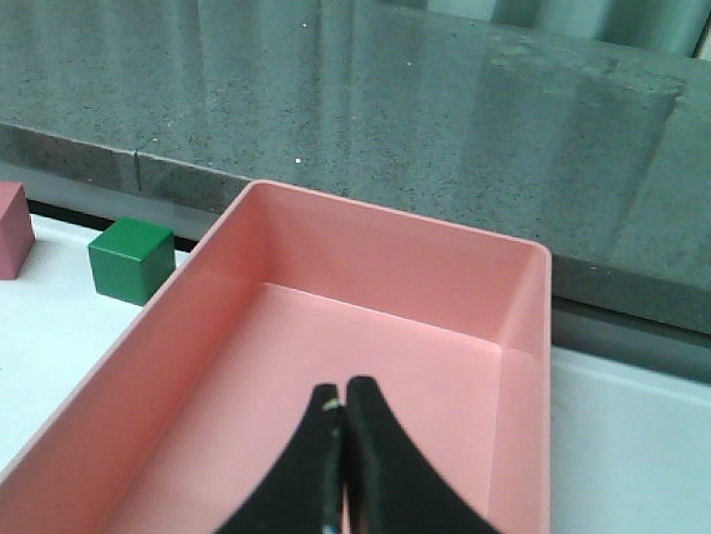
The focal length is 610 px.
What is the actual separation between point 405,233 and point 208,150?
0.192m

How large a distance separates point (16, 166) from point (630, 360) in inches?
22.30

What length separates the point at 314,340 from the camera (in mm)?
493

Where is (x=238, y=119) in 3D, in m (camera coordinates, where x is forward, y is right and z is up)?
(0.589, -0.113, 0.142)

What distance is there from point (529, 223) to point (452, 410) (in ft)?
0.540

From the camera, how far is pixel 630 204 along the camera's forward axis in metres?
0.552

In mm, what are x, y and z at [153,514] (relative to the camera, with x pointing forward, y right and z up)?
(363, -119, -145)

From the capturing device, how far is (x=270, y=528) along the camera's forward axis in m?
0.069

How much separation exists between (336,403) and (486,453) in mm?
362

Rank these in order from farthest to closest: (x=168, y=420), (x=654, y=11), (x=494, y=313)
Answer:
(x=654, y=11)
(x=494, y=313)
(x=168, y=420)

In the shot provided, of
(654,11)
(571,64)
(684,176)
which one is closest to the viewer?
(684,176)

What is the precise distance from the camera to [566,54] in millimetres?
876

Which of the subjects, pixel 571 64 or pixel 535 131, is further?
pixel 571 64

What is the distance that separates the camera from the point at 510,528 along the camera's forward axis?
13.43 inches

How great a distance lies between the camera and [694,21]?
950 millimetres

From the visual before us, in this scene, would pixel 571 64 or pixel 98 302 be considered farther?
pixel 571 64

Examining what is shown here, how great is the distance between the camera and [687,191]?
584 millimetres

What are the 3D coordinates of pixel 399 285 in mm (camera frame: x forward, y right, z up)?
(511, 36, -16)

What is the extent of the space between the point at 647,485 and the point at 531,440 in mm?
137

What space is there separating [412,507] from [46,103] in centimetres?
60.0

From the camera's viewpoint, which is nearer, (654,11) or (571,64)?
(571,64)

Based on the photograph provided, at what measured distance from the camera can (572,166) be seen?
1.963 feet

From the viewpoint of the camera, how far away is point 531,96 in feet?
2.406
